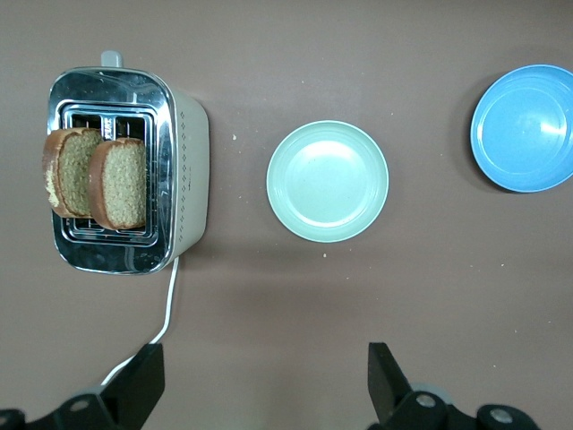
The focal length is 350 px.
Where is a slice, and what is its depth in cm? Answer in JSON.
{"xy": [116, 193], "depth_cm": 39.0}
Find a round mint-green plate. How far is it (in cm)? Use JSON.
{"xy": [327, 174], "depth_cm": 58.1}
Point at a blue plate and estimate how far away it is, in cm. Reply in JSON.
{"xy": [522, 123], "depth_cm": 56.2}
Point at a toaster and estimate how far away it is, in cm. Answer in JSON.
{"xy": [118, 100], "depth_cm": 39.8}
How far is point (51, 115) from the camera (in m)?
0.405
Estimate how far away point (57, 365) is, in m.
0.651
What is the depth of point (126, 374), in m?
0.121
